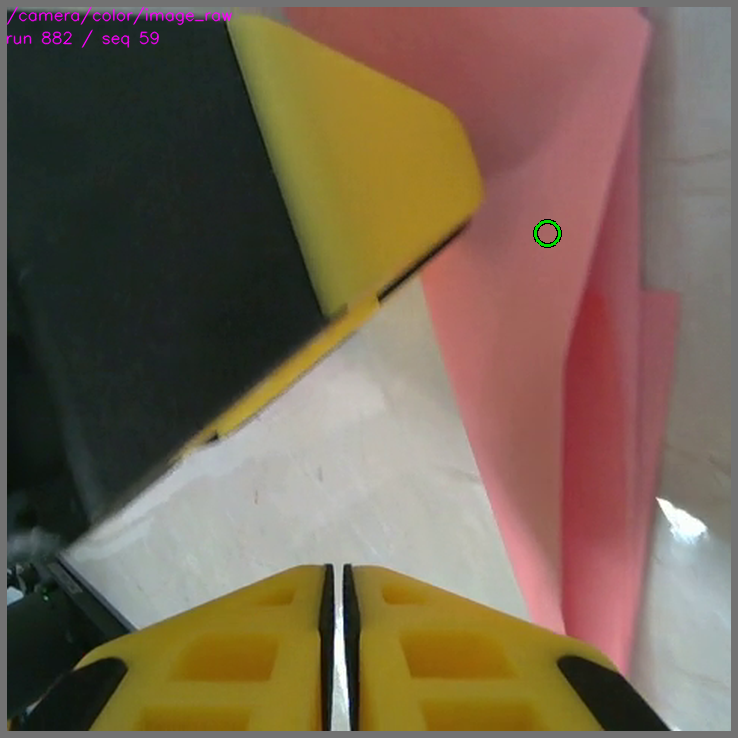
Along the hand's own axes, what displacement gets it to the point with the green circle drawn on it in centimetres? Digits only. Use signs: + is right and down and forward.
[+3.5, -5.0, +3.0]
